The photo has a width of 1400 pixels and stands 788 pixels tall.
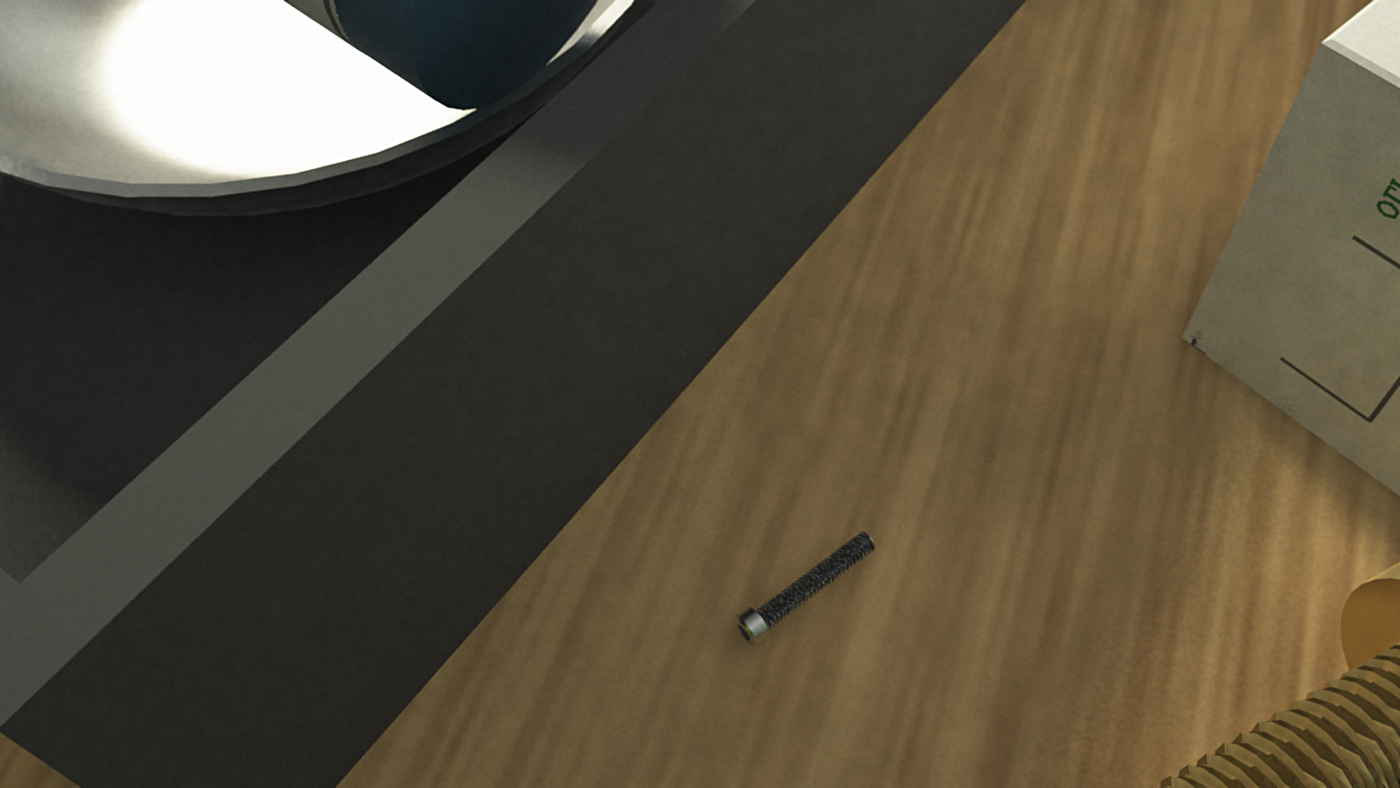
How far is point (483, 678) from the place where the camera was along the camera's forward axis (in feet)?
0.69

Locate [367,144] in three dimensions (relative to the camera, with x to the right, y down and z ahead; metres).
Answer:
(-0.070, -0.052, 0.270)

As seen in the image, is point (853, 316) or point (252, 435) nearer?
point (252, 435)

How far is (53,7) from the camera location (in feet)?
0.94

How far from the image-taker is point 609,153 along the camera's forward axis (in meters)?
0.18

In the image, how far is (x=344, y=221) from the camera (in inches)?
10.39

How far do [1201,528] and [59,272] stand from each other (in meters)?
0.22

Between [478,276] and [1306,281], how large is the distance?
0.14m

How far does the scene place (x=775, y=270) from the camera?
0.821 feet

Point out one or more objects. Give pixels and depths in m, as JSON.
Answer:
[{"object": "bolt", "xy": [801, 590], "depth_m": 0.213}]

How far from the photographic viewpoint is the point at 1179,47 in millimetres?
288

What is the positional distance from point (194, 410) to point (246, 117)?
0.07m

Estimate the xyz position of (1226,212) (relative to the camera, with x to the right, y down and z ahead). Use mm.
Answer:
(107, -37, 261)

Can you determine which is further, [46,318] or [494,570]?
[46,318]

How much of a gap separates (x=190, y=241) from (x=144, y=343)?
2.6cm

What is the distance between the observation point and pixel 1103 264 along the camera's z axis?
0.26 meters

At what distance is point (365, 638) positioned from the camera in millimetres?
187

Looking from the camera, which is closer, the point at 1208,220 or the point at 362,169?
the point at 362,169
